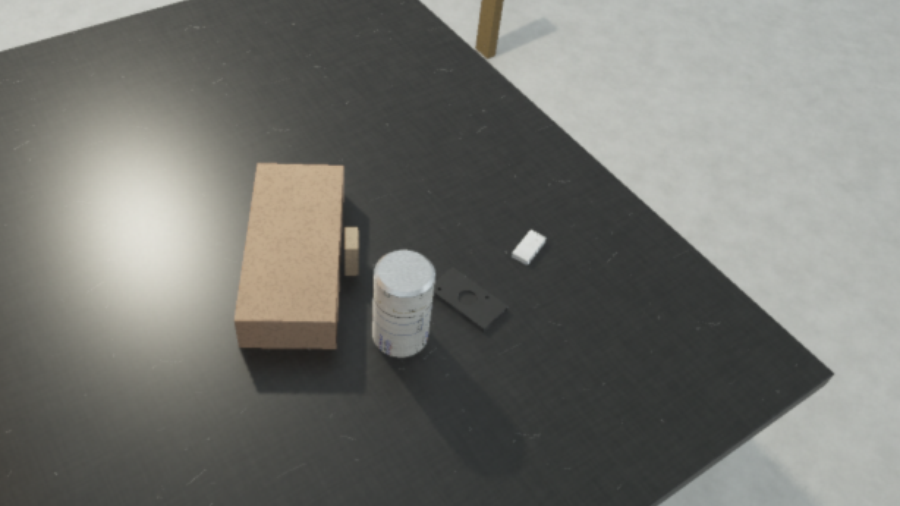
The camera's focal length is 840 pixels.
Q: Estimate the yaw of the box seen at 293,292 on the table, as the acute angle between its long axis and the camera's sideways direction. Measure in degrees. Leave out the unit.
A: 87
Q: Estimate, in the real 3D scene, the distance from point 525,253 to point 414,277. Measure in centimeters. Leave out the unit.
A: 23.5
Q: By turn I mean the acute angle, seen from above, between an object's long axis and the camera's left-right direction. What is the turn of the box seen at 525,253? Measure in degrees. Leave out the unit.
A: 58
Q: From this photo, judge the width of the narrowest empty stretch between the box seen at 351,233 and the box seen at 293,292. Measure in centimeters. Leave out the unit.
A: 0.6
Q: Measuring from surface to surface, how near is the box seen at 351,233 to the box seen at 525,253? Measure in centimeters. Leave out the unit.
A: 19.9
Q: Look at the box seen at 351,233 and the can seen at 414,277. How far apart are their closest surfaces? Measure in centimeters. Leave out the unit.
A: 7.2
